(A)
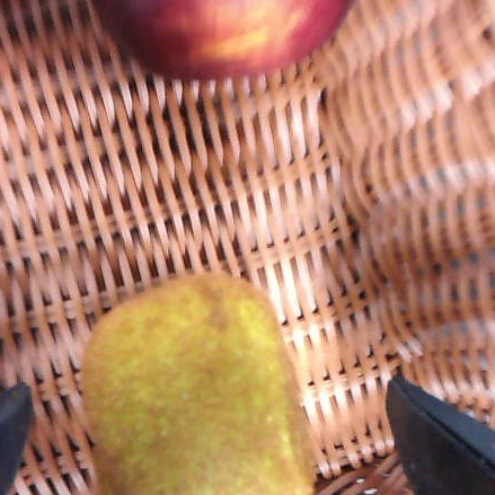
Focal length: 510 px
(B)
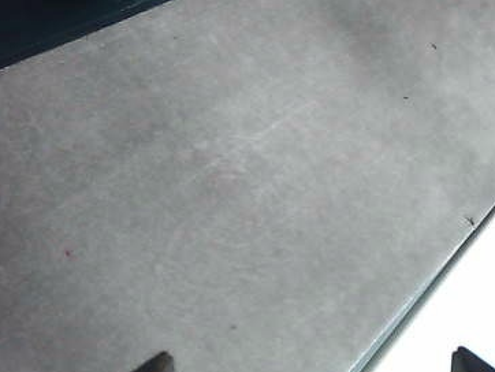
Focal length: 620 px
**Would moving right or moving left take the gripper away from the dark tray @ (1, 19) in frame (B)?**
right

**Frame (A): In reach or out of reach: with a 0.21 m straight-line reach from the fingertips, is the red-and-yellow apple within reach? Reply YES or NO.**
YES

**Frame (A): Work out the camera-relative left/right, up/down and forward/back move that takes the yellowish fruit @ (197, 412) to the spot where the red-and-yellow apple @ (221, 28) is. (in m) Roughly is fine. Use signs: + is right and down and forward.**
0.01, -0.09, 0.01

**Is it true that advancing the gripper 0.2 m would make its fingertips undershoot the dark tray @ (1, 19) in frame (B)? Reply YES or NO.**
YES

